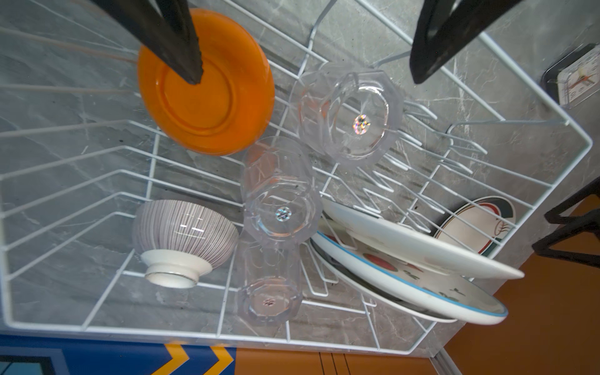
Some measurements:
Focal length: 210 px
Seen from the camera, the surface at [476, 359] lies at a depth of 58.2 cm.
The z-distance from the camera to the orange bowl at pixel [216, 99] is 16.0 cm.
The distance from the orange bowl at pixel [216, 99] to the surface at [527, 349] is 79.9 cm.
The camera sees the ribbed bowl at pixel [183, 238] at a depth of 20.4 cm.
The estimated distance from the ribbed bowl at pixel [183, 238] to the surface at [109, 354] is 33.9 cm.
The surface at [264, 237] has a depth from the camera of 17.9 cm.
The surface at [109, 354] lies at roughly 35.6 cm from the camera.
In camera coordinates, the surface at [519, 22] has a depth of 26.1 cm.
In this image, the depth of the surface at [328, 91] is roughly 14.9 cm.
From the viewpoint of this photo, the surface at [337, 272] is 20.5 cm away.
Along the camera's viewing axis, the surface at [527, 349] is 49.9 cm out.
